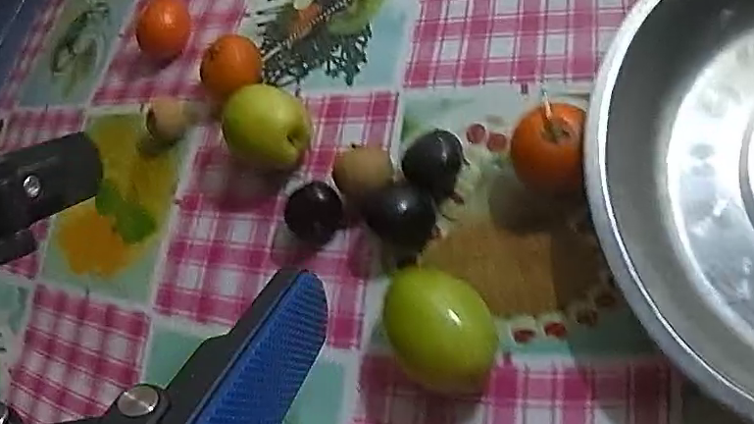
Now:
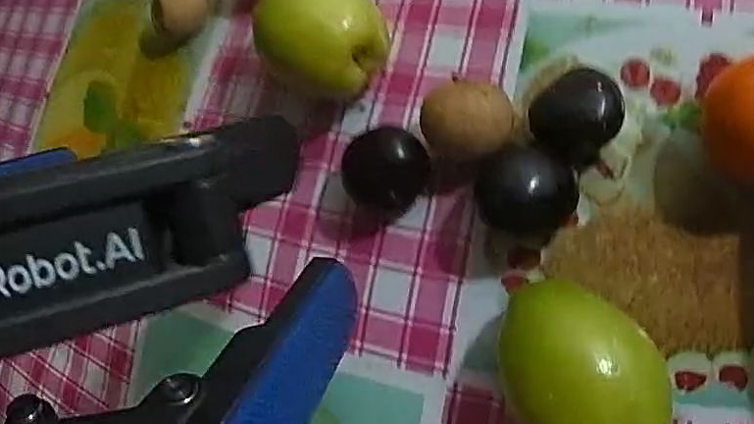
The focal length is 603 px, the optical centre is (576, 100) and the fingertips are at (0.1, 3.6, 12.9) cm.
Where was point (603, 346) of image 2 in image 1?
[449, 304]
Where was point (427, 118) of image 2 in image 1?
[336, 174]
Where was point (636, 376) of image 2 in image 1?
[471, 320]
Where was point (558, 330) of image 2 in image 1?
[419, 297]
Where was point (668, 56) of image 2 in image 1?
[498, 119]
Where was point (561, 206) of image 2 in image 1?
[424, 222]
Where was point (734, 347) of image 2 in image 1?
[553, 309]
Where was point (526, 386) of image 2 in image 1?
[401, 338]
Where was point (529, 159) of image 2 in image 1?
[402, 192]
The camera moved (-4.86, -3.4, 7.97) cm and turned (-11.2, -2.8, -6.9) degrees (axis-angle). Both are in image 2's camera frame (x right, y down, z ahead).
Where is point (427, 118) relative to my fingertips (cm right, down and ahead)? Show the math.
In image 1: (336, 174)
Lens distortion: noticeable, but triangulation still works here
Corrected for the turn = (336, 174) rotated by (11.2, 2.8, 6.9) degrees = (370, 29)
Parallax in y = 29 − 118 = -89 px
Pixels from centre = 29 − 100 = -71 px
Depth = (focal length × move down − pixels from centre × move ahead) ÷ parallax = (603 × (-3.4) − (-71) × 7.97) ÷ (-89) = (-2050.2 − (-565.87)) ÷ (-89) = -1484.33 ÷ (-89) = 16.7 cm
Right of the camera = (x − centre x) × depth ÷ focal length = (427 − 576) × 16.7 ÷ 603 = -4.1 cm
Down from the camera = (y − centre y) × depth ÷ focal length = (118 − 100) × 16.7 ÷ 603 = 0.5 cm
From the fingertips = (right, down, depth) − fingertips = (-4.1, 0.5, 16.7) − (0.1, 3.6, 12.9) = (-4.2, -3.1, 3.8) cm
Between the fingers? no
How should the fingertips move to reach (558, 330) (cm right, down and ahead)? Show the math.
In image 1: (419, 297)
Lens distortion: noticeable, but triangulation still works here
Corrected for the turn = (419, 297) rotated by (11.2, 2.8, 6.9) degrees = (441, 154)
Parallax in y = 154 − 330 = -176 px
Pixels from centre = 154 − 100 = 54 px
Depth = (focal length × move down − pixels from centre × move ahead) ÷ parallax = (603 × (-3.4) − 54 × 7.97) ÷ (-176) = (-2050.2 − 430.38) ÷ (-176) = -2480.58 ÷ (-176) = 14.1 cm
Right of the camera ≈ -0.5 cm
Down from the camera ≈ 5.7 cm
From the fingertips = (right, down, depth) − fingertips = (-0.5, 5.7, 14.1) − (0.1, 3.6, 12.9) = (-0.6, 2.1, 1.2) cm
Between the fingers? no
